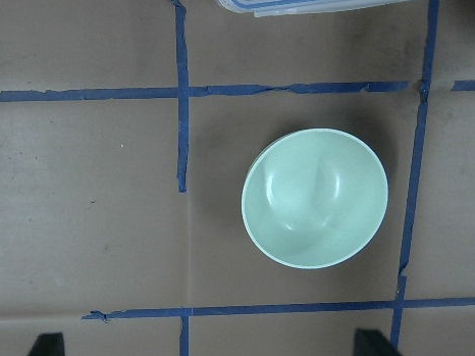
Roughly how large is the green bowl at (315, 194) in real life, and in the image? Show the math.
Actual size ≈ 13.3 cm
Edges: (242, 198), (386, 198)
Size in pixels = 386 - 242 = 144 px
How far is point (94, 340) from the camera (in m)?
0.522
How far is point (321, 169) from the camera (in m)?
0.477
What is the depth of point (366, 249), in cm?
50.5
